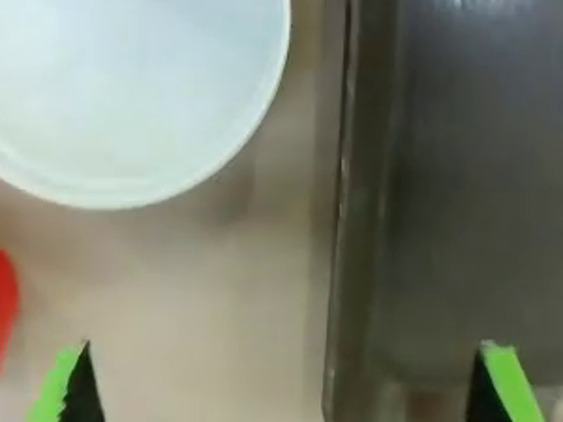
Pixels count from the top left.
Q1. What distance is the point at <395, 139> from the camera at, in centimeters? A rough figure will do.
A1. 23

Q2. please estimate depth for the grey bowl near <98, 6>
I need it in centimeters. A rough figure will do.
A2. 22

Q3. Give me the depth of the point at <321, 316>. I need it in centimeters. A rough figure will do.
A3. 27

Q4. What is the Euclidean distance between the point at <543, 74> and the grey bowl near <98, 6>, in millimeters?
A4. 156

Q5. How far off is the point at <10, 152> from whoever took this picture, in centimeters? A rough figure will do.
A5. 20

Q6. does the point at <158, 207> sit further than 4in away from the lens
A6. Yes

